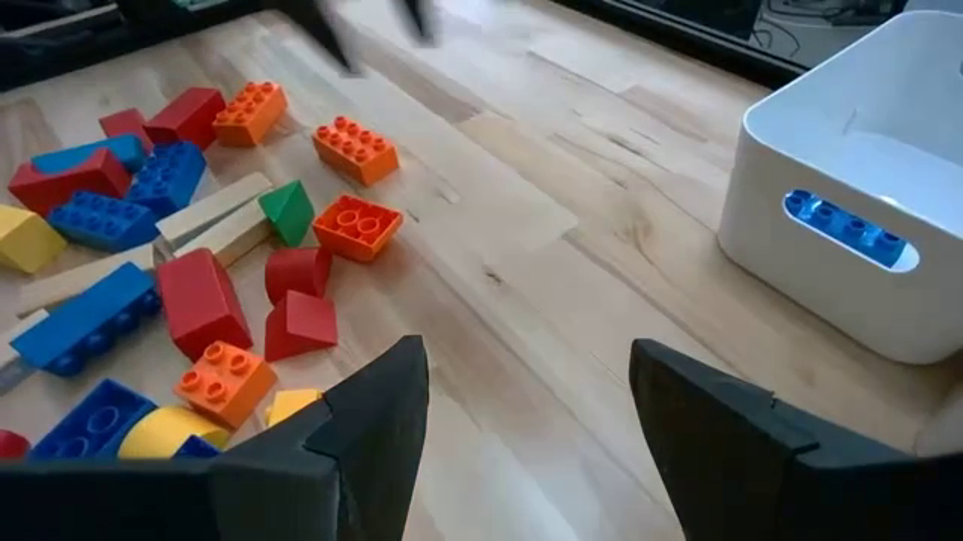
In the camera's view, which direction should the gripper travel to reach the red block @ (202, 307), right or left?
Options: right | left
left
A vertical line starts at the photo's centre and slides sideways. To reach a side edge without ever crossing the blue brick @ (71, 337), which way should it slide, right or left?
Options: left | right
right
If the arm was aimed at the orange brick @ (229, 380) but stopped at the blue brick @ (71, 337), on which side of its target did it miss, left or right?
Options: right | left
left
